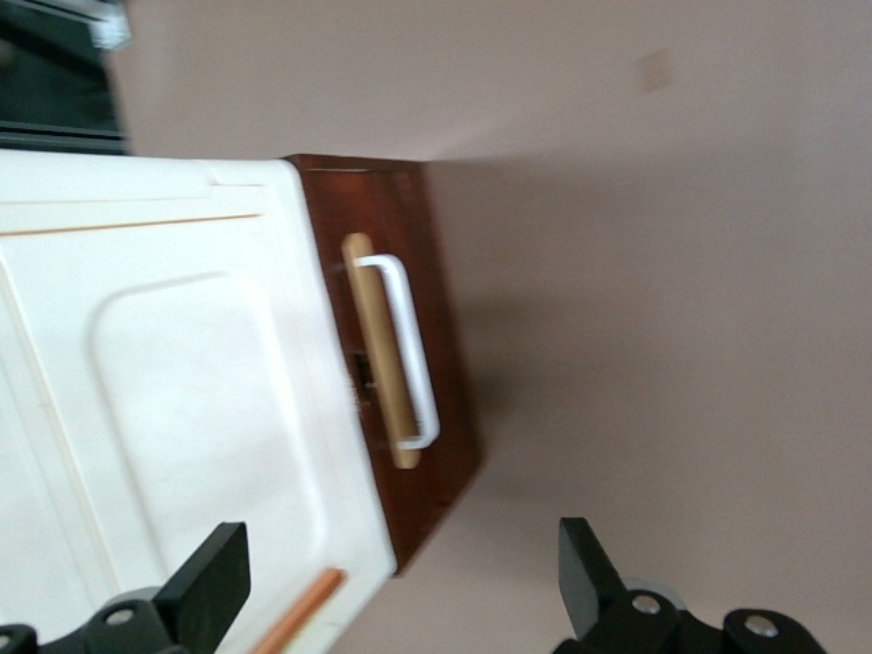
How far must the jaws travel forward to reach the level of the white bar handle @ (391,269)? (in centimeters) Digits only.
28.0

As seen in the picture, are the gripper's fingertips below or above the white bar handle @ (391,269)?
Below.

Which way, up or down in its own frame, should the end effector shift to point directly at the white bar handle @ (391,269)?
up

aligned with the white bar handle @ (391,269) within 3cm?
No.

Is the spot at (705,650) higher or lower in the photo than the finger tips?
Lower.

